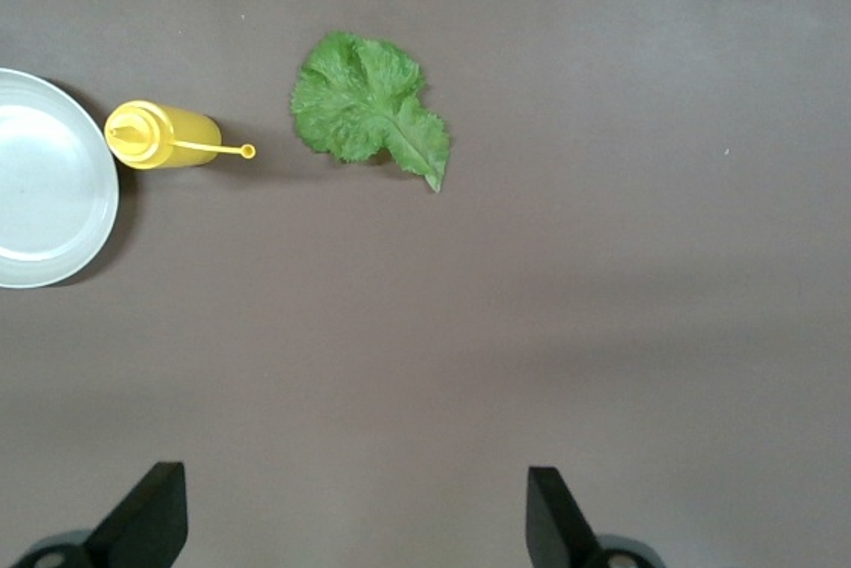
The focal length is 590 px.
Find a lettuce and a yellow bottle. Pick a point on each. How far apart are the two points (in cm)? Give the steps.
Lettuce: at (354, 106), depth: about 53.4 cm
Yellow bottle: at (149, 136), depth: about 40.0 cm
Gap in the image plane: about 14.3 cm
Depth gap = 53.4 - 40.0 = 13.4 cm
Total distance = sqrt(gap in the image plane^2 + depth gap^2) = sqrt(14.3^2 + 13.4^2) = 19.6 cm
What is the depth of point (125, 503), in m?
0.126
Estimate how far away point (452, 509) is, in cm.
63.9
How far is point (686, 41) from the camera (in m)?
0.547
